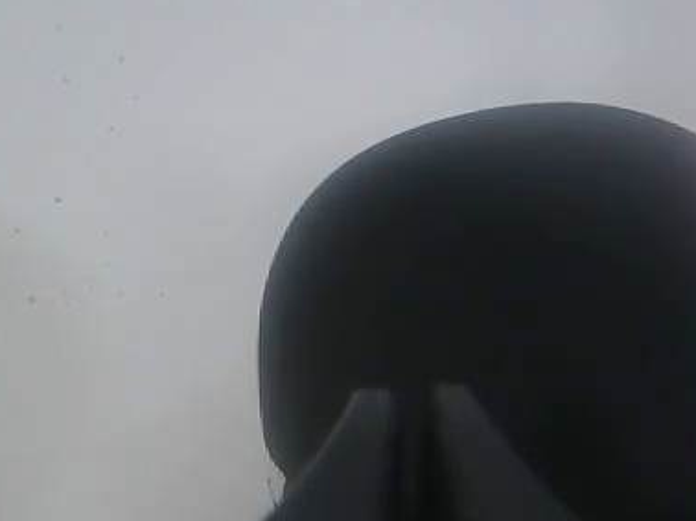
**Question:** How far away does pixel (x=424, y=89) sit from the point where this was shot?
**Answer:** 70.2 cm

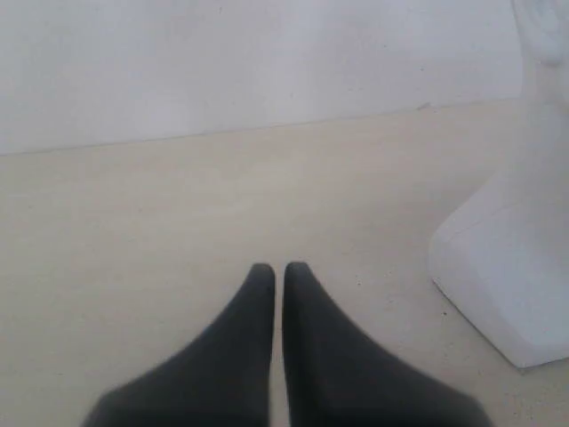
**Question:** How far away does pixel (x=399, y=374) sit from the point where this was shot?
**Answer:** 6.5 cm

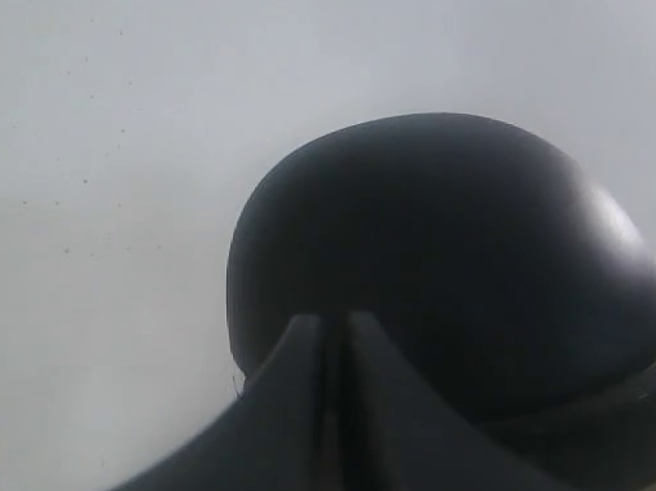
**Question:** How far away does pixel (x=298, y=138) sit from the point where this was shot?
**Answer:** 68.0 cm

